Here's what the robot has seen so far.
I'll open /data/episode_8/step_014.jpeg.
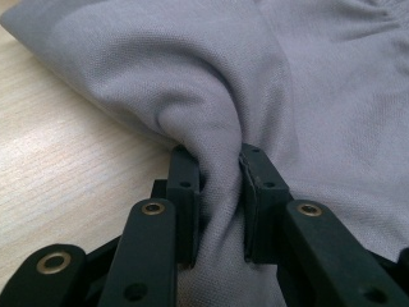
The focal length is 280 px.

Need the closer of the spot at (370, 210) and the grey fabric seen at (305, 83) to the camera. the spot at (370, 210)
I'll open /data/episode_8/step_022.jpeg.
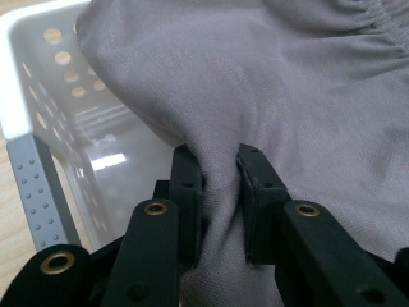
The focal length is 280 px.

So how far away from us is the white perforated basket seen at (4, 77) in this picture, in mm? 110 mm
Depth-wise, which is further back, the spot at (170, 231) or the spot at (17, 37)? the spot at (17, 37)
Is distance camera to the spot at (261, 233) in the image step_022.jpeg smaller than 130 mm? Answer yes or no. yes
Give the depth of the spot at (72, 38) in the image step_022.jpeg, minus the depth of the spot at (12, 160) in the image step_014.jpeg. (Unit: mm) 35 mm
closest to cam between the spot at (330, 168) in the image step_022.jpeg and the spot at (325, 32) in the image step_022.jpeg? the spot at (330, 168) in the image step_022.jpeg
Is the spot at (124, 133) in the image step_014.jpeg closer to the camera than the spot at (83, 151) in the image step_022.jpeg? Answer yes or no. yes
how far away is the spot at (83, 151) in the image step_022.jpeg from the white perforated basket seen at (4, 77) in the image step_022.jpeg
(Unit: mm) 83 mm
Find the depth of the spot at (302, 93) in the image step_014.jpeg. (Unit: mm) 112 mm
